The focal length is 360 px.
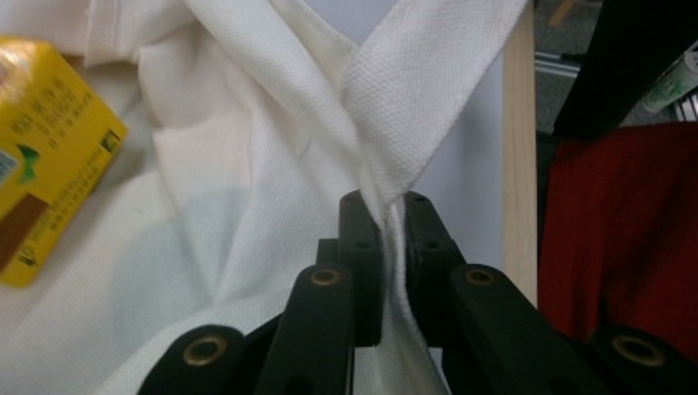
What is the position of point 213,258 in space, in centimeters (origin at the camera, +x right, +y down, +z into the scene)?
(-4.6, 2.1, 12.3)

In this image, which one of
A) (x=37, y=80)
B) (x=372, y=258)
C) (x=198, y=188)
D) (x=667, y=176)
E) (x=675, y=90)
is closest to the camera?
(x=372, y=258)

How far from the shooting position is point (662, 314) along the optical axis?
6.91 inches

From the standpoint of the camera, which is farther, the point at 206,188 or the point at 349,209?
the point at 206,188

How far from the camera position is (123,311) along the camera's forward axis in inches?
4.46

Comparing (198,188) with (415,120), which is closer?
(415,120)

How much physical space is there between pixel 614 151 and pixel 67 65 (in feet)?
0.921

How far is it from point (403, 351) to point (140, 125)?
0.437 ft

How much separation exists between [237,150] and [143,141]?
3.9 cm

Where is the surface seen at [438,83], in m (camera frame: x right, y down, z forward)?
(0.020, -0.025, 0.079)

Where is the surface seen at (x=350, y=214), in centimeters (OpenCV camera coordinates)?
(0.0, 0.4, 9.3)

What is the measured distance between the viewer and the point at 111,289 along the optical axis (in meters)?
0.115

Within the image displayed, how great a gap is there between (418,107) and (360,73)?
15 mm

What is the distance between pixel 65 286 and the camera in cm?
11.3

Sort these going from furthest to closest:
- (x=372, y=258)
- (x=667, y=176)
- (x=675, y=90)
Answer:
(x=675, y=90)
(x=667, y=176)
(x=372, y=258)

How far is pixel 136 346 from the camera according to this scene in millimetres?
110

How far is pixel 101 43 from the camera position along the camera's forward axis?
13.9 centimetres

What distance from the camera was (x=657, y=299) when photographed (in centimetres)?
17.9

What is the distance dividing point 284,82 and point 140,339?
0.092 meters

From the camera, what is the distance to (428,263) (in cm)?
7.7

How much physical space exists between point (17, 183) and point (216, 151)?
0.194 feet

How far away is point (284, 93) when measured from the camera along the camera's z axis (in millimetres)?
109
